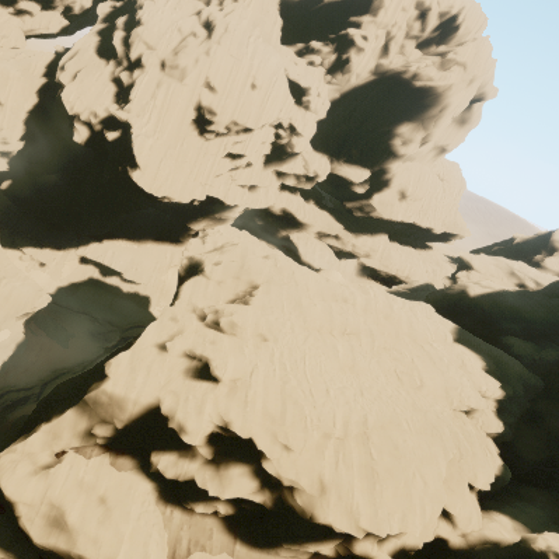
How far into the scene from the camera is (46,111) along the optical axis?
177 feet

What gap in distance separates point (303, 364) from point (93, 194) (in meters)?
38.5

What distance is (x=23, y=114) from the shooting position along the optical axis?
52081 millimetres

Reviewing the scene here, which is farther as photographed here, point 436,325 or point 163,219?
point 163,219

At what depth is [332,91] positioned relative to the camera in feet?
232

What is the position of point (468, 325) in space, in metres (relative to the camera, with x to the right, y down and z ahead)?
(18.20, 4.65, 46.64)

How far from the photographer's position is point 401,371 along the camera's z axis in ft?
108

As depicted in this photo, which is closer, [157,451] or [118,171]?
[157,451]

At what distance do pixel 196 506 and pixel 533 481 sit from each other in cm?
2509

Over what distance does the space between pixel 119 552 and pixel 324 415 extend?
1275 cm

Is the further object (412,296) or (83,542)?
(412,296)

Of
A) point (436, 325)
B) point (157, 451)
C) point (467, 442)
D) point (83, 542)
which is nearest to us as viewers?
point (83, 542)

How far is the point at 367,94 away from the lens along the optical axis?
243 ft

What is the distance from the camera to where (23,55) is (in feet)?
177

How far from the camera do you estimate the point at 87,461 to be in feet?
81.3

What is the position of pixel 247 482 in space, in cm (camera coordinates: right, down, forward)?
(-181, 1081, 2342)

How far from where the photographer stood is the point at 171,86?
53.2 meters

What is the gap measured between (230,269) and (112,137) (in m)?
24.3

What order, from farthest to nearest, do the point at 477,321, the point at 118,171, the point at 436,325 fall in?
the point at 118,171 → the point at 477,321 → the point at 436,325

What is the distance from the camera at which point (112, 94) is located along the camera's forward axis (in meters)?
53.4

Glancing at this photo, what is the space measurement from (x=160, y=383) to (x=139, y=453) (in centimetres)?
422

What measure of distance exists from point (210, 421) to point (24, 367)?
24.8 meters

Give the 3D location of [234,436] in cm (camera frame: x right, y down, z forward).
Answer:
(-260, 876, 2455)
